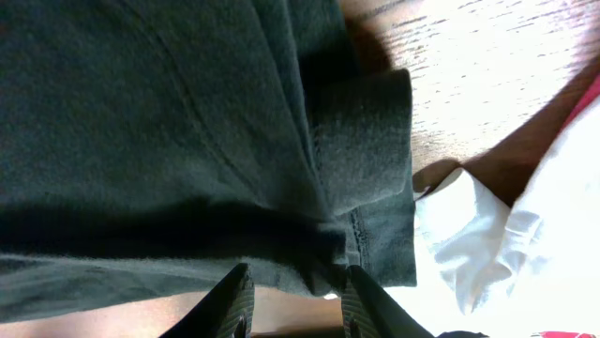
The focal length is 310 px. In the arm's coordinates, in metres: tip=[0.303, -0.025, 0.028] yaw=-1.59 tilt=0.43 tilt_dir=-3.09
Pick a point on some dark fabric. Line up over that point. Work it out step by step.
Dark fabric: pixel (204, 148)
Going straight down, the gripper lands at: (295, 223)
Offset right in the picture ≈ -0.024 m
Offset up in the picture ≈ 0.037 m
Picture right, in the arm's axes = (cos(yaw), sin(yaw)) = (cos(-1.59), sin(-1.59)) = (-0.019, -1.000)
Picture up, in the arm's axes = (-sin(yaw), cos(yaw)) = (1.000, -0.019)
Move = offset right × picture right + offset up × picture up = -0.024 × (-0.019, -1.000) + 0.037 × (1.000, -0.019) = (0.037, 0.023) m
Goal = tip + move = (0.303, -0.025) + (0.037, 0.023) = (0.340, -0.002) m
Distance to move = √(0.037² + 0.023²) = 0.044 m
Already lined up (within 0.02 m)? 0.044 ≥ 0.02, so no
